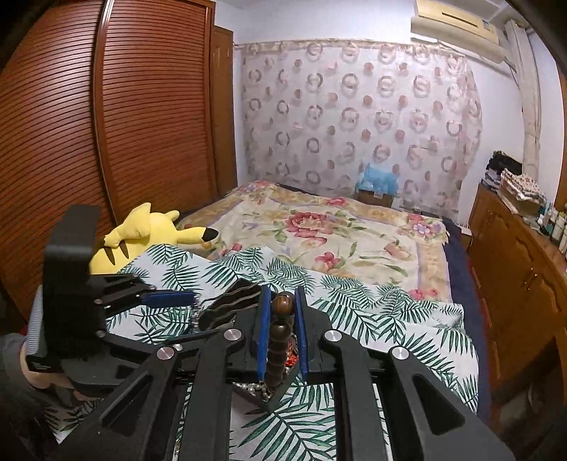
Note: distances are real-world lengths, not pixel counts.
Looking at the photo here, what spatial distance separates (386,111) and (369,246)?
133.7cm

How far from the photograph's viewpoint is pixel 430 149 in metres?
1.44

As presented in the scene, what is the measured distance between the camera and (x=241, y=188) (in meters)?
1.49

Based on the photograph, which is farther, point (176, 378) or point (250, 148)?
point (250, 148)

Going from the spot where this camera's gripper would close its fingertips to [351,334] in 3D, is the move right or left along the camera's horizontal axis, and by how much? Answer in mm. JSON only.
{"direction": "right", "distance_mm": 97}

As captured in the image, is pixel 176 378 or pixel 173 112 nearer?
pixel 176 378

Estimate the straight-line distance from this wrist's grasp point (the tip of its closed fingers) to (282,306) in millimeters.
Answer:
17

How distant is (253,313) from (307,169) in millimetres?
2107

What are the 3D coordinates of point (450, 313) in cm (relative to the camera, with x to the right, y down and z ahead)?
(56.2, 24.7, 53.8)

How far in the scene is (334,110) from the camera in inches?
65.62

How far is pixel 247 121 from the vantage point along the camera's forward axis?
205.5 cm

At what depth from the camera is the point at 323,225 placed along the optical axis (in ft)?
3.66

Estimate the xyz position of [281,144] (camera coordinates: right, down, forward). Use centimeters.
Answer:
(-0.7, -94.3, 204.1)

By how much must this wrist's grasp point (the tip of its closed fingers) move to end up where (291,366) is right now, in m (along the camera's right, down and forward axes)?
(0.008, 0.094, 0.069)

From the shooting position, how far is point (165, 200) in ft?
3.45

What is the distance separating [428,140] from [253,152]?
5.775 feet

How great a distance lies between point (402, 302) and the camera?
0.49 m

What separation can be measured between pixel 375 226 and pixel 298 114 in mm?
1362

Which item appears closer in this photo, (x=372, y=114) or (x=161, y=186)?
(x=161, y=186)

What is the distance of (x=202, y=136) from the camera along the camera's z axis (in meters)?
1.16

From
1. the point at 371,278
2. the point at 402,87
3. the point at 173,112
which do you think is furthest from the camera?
the point at 402,87

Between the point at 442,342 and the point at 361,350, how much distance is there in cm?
29.4

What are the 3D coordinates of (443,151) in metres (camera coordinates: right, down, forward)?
(1.373, -0.749, 1.366)

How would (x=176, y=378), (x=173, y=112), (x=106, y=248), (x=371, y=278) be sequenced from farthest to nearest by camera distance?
(x=173, y=112)
(x=371, y=278)
(x=106, y=248)
(x=176, y=378)

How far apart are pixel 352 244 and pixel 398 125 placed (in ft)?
4.32

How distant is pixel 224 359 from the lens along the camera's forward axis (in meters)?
0.07

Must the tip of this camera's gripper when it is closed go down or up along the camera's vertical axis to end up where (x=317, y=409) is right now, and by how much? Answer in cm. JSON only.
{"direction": "down", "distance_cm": 15.7}
